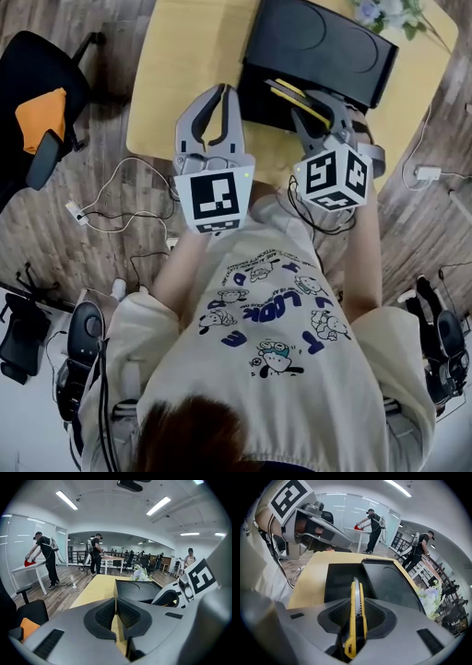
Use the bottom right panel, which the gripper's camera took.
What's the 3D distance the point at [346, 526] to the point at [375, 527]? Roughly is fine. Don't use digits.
one hundred sixty-six centimetres
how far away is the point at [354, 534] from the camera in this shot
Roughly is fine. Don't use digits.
two hundred sixty-four centimetres
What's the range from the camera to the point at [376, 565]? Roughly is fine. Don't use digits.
eighteen centimetres
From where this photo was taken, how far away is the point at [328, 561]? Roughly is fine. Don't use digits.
twenty-five centimetres
